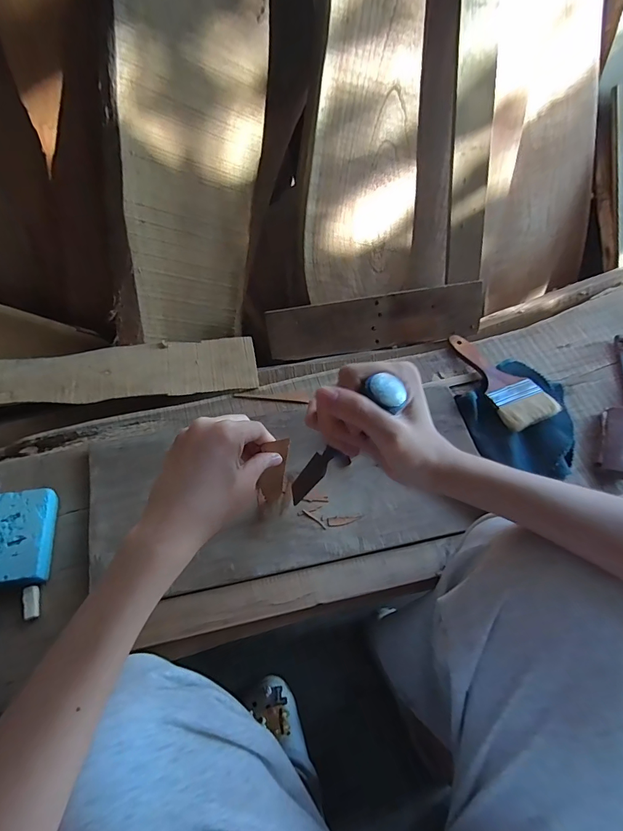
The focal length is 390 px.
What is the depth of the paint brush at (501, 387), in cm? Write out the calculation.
Opposite edges: (448, 338), (546, 419)
True span across the view ≈ 18.1 cm
Span in pixels = √((546 − 448)² + (419 − 338)²) = 127 px
Distance = focal length × true span / span in pixels = 390 × 18.1 / 127 = 55.6 cm
